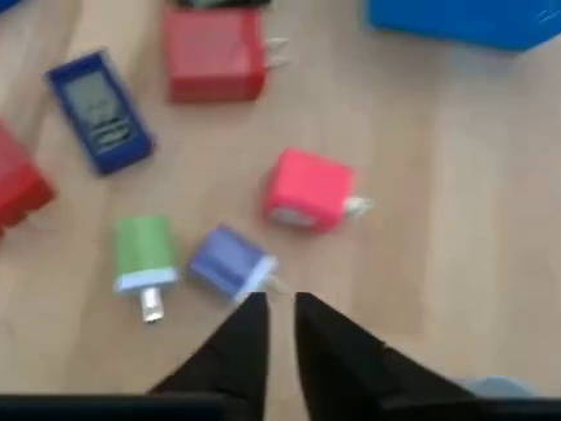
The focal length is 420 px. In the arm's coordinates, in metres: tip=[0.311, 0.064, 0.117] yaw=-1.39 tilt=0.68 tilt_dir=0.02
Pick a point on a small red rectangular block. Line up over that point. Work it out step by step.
Small red rectangular block: pixel (313, 181)
Spot straight below the gripper: (230, 337)
Error right in the picture ~ 0.039 m
Error up in the picture ~ 0.080 m
Picture right, in the arm's axes = (cos(yaw), sin(yaw)) = (cos(-1.39), sin(-1.39)) = (0.180, -0.984)
Picture up, in the arm's axes = (-sin(yaw), cos(yaw)) = (0.984, 0.180)
Move = error right * picture right + error up * picture up = 0.039 * (0.180, -0.984) + 0.080 * (0.984, 0.180) = (0.086, -0.024) m
New position = tip + move = (0.311, 0.064) + (0.086, -0.024) = (0.397, 0.040) m
Distance to move = sqrt(0.086**2 + (-0.024)**2) = 0.089 m
Lined up to begin with (within 0.02 m)? 0.089 >= 0.02, so no
